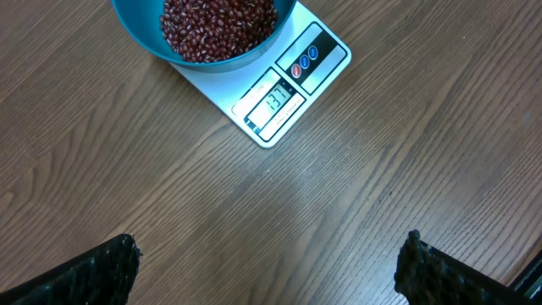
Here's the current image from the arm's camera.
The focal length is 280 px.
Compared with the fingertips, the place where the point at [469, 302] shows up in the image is lower.
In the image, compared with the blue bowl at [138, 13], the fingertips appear lower.
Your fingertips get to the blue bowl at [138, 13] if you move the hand 12.8 cm left, 7.8 cm up and 22.2 cm forward.
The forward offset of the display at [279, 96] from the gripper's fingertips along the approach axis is 23.8 cm.
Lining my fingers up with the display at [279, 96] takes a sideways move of 0.8 cm right.
